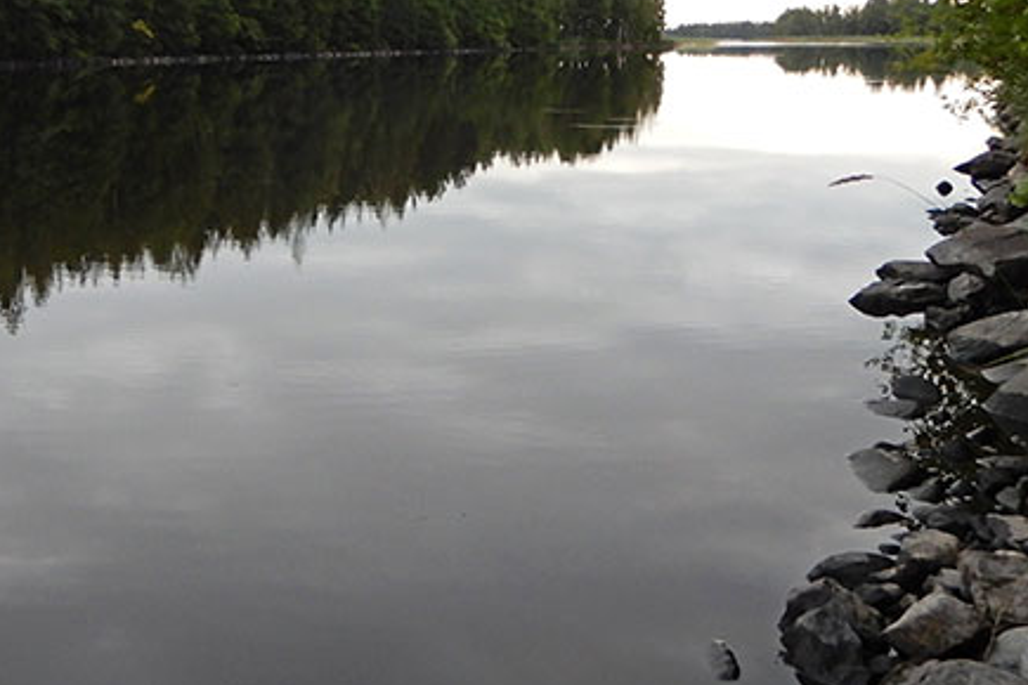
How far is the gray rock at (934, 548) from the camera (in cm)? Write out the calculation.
Edge pixels: (901, 539), (959, 555)
True span ≈ 37.2 cm
Span in the image = √((959 - 901)² + (555 - 539)²) = 60 px
Focal length ≈ 1270 px
Distance from the camera = focal length × true span / span in the image = 1270 × 37.2 / 60 = 787.4 cm
